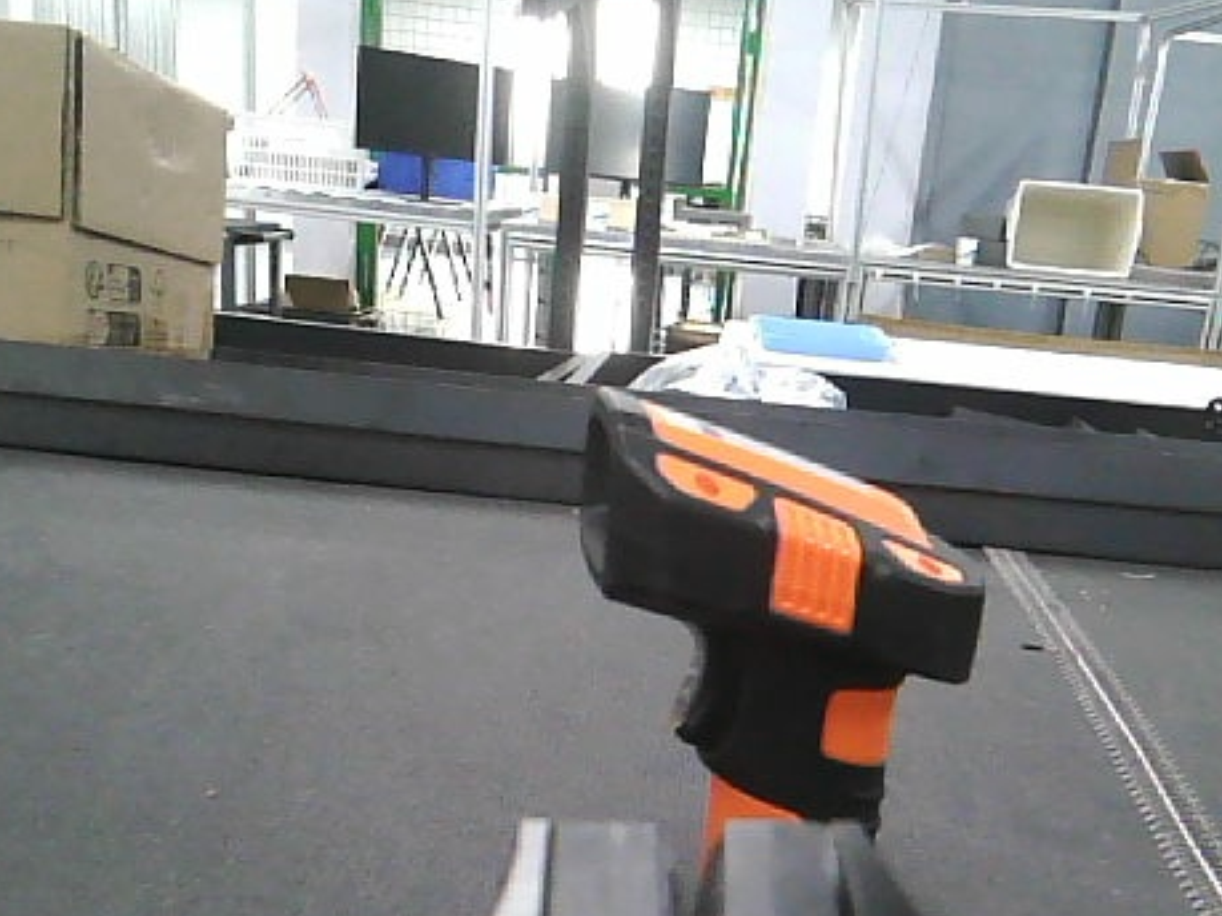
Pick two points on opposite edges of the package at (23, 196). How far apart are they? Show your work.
Actual size ≈ 21.6 cm
Endpoints: (11, 336), (39, 26)
Size in pixels = sqrt((39 - 11)^2 + (336 - 26)^2) = 311 px
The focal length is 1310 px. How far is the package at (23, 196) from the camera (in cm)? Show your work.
Distance from the camera = focal length * actual size / size in pixels = 1310 * 21.6 / 311 = 91.0 cm
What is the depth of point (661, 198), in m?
1.936
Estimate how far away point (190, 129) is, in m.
1.097
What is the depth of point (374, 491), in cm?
93.4
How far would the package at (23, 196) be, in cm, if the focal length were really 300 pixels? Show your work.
Distance from the camera = focal length * actual size / size in pixels = 300 * 21.6 / 311 = 20.8 cm
